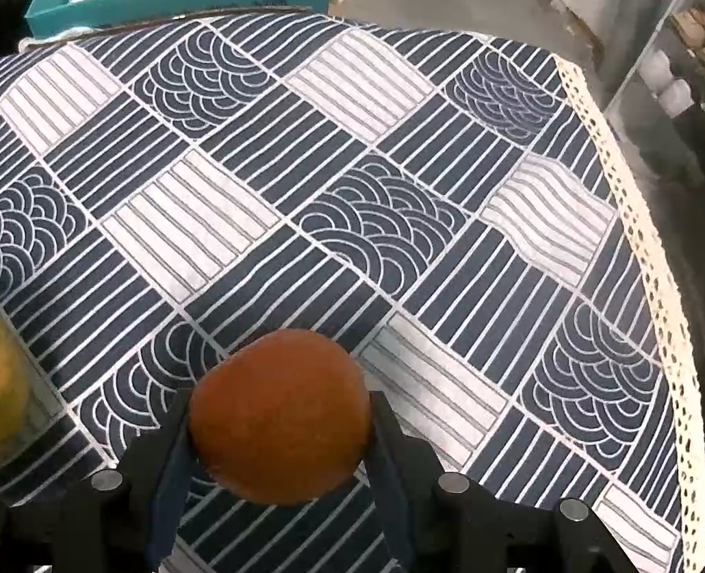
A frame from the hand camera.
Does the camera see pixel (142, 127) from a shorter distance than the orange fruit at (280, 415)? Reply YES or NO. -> NO
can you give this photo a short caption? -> gripper holding an orange fruit over patterned cloth
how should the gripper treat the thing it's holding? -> keep the grip gentle so the fruit doesn't get bruised.
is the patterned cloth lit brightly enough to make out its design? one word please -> yes
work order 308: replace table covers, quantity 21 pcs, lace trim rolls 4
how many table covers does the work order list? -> 21 pcs
